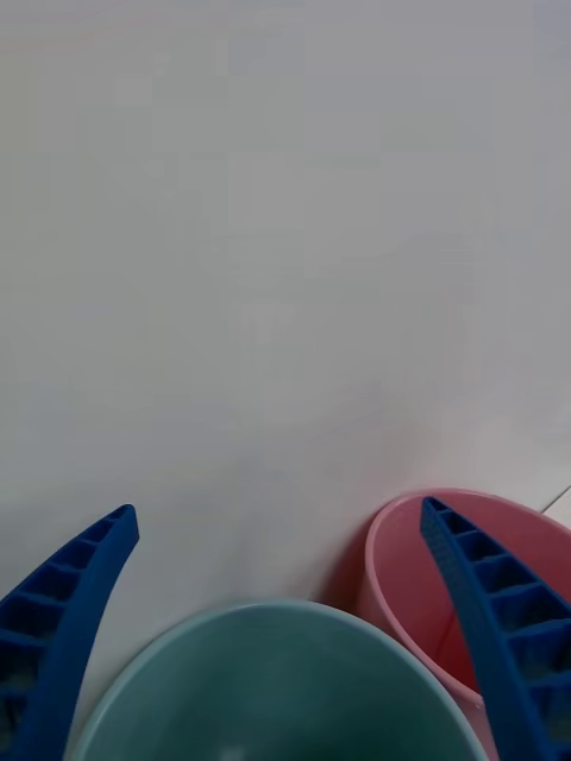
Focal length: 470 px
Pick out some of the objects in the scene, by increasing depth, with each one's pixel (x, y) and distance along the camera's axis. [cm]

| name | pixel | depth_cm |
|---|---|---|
| teal cup | [289, 680] | 25.2 |
| pink cup | [402, 592] | 36.6 |

